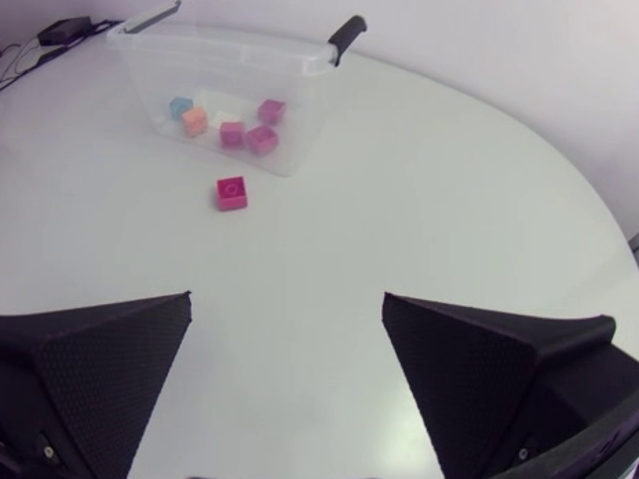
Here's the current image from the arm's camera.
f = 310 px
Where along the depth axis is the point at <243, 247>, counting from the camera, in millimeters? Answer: 331 millimeters
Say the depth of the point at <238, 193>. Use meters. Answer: 0.355 meters
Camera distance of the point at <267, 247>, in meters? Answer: 0.335 meters
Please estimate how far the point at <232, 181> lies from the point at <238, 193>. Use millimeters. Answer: 17 millimeters
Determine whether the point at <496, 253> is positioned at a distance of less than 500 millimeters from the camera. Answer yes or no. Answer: yes
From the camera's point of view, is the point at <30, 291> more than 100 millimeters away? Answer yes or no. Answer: yes
